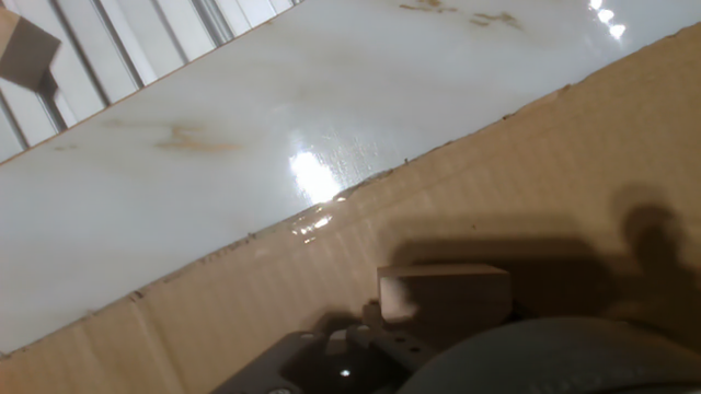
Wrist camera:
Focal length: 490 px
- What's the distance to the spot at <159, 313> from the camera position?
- 24.1 centimeters
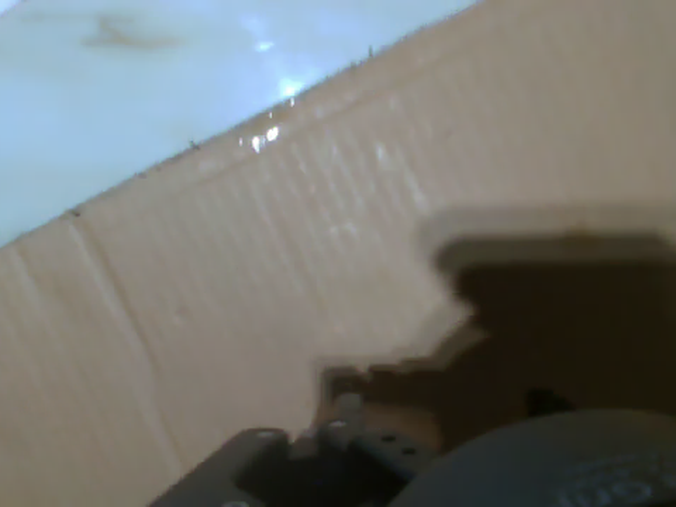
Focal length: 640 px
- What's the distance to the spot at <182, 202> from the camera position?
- 27.8 centimeters
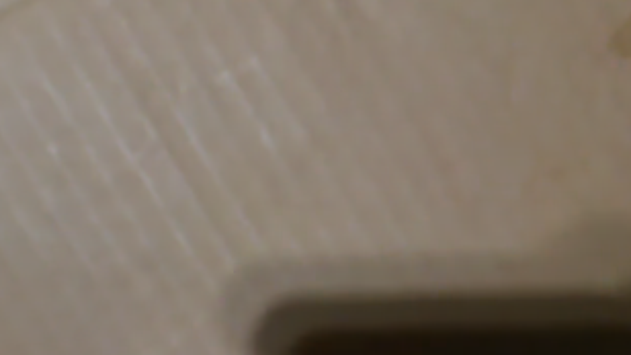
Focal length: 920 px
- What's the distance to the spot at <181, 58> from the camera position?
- 23.6 centimeters
